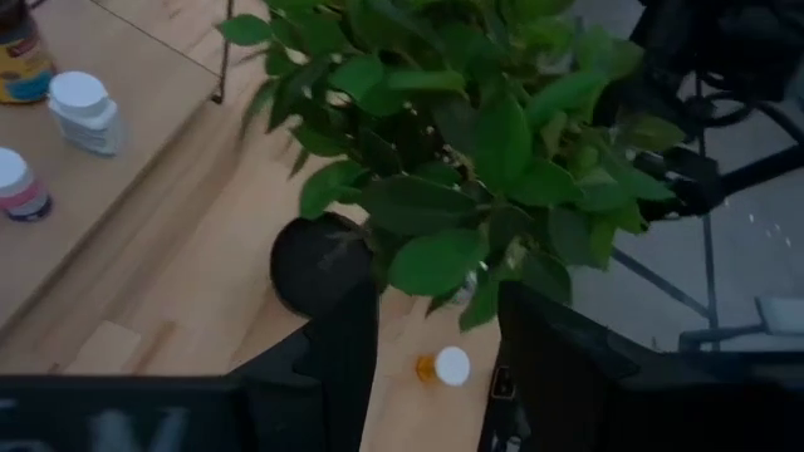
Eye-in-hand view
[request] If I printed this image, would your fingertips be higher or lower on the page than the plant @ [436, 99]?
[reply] In the image, the fingertips appear lower than the plant @ [436, 99].
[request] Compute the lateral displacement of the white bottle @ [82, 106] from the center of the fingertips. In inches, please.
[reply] From here, 11.9 inches to the left.
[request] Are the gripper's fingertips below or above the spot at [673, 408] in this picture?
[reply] In the picture, the gripper's fingertips are above the spot at [673, 408].
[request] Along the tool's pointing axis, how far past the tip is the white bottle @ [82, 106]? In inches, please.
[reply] About 11.1 inches along the axis.
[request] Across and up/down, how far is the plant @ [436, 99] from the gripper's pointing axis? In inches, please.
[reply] It's 0.2 inches to the right and 1.9 inches up.
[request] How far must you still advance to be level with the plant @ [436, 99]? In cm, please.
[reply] 9.8 centimeters in the pointing direction.
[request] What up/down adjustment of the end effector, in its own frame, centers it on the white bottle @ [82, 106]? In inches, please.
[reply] You'd move 1.4 inches up.
